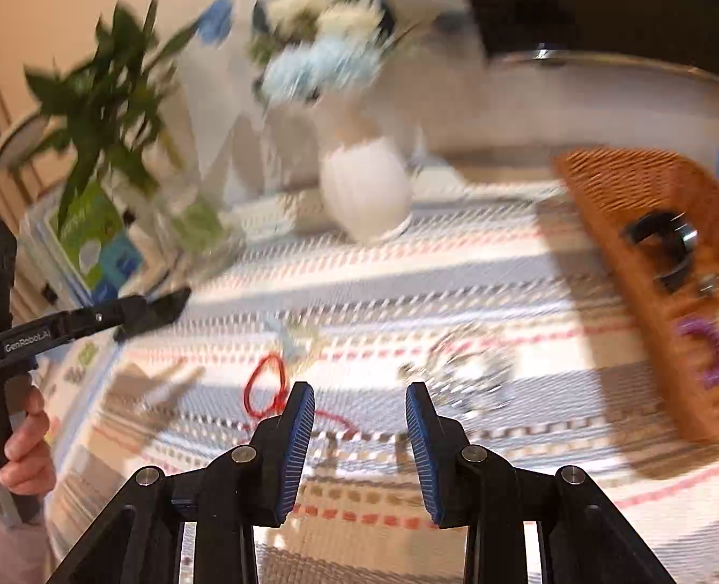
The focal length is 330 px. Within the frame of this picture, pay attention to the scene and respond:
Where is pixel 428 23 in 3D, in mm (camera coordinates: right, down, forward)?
(74, -297, 269)

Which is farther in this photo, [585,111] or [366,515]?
[585,111]

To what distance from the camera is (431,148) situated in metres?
0.403

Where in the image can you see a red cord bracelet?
[264, 386]

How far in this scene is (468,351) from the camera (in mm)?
223

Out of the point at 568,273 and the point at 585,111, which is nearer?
the point at 568,273

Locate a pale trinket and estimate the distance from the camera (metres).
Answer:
[297, 341], 0.292 metres

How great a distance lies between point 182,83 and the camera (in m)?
0.381

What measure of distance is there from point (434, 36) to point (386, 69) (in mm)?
77

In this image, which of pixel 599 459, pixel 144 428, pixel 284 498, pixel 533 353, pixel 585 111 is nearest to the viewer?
pixel 284 498

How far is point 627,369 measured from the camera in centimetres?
16.0

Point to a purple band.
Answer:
(708, 357)

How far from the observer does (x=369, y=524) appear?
0.155m

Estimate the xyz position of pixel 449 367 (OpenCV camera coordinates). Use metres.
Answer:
(0.062, 0.052, 0.219)

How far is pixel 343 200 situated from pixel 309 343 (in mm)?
145

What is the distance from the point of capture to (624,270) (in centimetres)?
14.6

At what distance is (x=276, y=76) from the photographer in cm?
24.2

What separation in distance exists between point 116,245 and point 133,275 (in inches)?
3.30

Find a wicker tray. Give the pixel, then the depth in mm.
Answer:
(638, 196), 243 mm

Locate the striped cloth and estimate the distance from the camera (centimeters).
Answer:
(423, 287), 28.8 centimeters

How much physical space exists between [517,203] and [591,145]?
16.2 centimetres

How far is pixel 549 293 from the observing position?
0.759 feet
